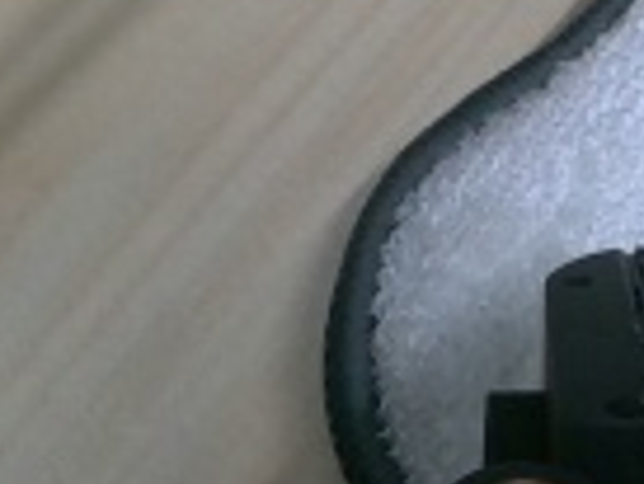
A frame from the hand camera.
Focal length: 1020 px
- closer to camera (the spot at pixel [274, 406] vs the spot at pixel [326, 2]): The spot at pixel [274, 406]
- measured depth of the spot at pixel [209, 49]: 0.148 metres
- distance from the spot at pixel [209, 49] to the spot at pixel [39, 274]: 0.038 metres
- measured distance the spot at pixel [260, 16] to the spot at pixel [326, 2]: 0.010 metres
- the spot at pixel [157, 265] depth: 0.135 metres
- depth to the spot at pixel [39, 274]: 0.136 metres
